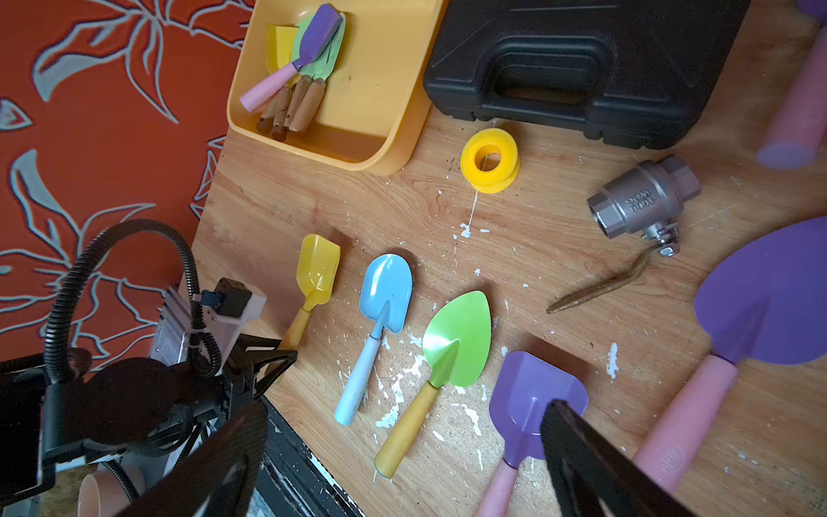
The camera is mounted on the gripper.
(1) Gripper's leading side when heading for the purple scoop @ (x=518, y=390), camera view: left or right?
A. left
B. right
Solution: B.
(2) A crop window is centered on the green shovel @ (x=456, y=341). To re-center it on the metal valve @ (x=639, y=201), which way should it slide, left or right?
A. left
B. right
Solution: B.
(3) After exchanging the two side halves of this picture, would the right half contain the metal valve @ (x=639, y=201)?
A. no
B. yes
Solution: A.
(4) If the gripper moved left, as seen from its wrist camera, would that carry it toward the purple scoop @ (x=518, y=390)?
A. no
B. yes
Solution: A.
